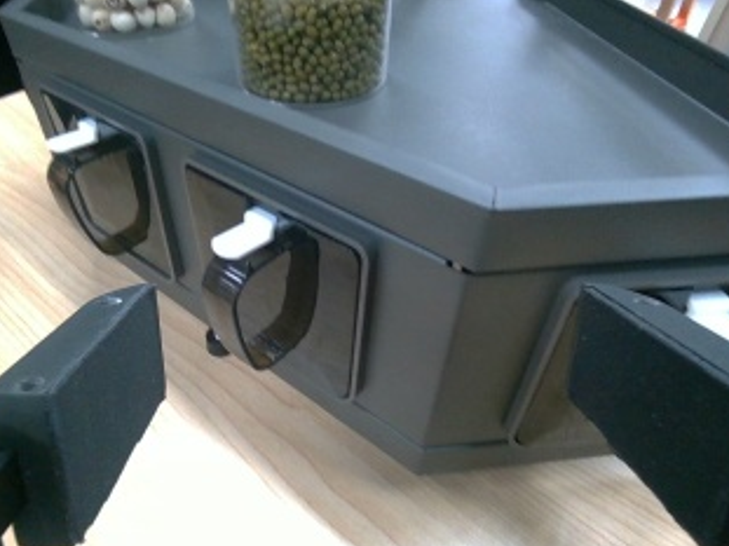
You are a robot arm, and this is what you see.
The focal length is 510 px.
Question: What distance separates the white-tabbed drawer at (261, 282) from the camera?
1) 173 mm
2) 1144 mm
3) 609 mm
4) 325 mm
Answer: 1)

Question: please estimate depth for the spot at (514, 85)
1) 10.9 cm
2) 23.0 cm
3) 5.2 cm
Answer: 2)

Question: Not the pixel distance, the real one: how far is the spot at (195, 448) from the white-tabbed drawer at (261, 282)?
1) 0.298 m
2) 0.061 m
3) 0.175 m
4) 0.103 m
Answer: 4)

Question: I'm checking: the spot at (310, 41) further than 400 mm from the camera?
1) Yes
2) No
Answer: 2)

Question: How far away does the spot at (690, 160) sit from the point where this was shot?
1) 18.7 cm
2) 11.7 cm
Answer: 1)

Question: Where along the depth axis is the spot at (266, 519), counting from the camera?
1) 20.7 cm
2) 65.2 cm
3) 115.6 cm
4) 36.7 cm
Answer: 1)

